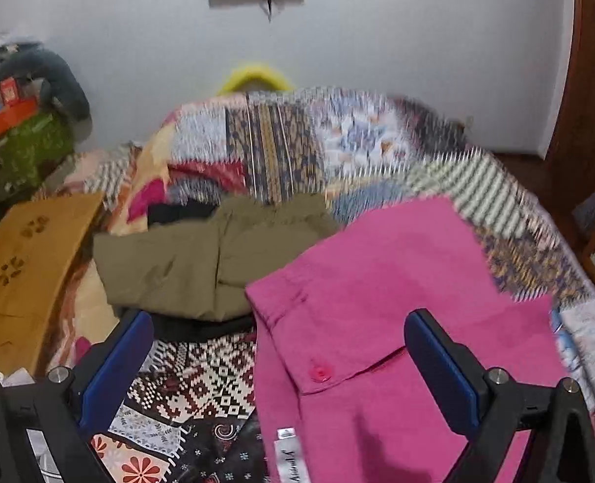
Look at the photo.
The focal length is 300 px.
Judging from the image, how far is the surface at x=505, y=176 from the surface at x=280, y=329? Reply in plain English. Straight line: 53.7 centimeters.
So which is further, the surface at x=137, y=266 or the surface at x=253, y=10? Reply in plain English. I'd go with the surface at x=253, y=10.
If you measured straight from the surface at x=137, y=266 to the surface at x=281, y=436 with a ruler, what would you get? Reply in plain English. My estimate is 28.7 centimeters.
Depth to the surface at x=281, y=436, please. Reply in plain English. Its depth is about 19.5 centimeters.
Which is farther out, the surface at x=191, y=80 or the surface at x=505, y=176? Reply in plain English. The surface at x=191, y=80 is deeper.
